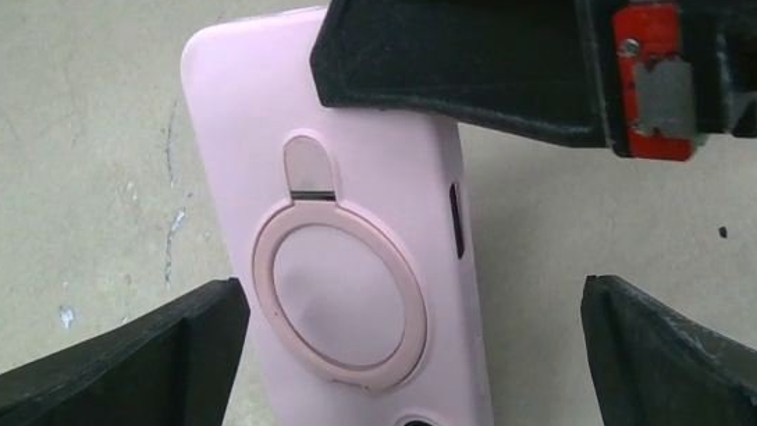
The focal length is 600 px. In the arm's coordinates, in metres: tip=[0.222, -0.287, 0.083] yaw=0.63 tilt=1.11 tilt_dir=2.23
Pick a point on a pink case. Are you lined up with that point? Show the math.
Pink case: pixel (366, 330)
Where the gripper would land, going straight down: (416, 290)
Error right in the picture ≈ -0.014 m
Error up in the picture ≈ -0.009 m
Picture right, in the arm's axes = (cos(yaw), sin(yaw)) = (cos(0.63), sin(0.63)) = (0.808, 0.589)
Picture up, in the arm's axes = (-sin(yaw), cos(yaw)) = (-0.589, 0.808)
Move = error right · picture right + error up · picture up = -0.014 · (0.808, 0.589) + (-0.009) · (-0.589, 0.808) = (-0.006, -0.016) m
Goal = tip + move = (0.222, -0.287) + (-0.006, -0.016) = (0.216, -0.303) m
Length of the move = √((-0.006)² + (-0.016)²) = 0.017 m
Lined up (within 0.02 m)? 0.017 < 0.02, so yes
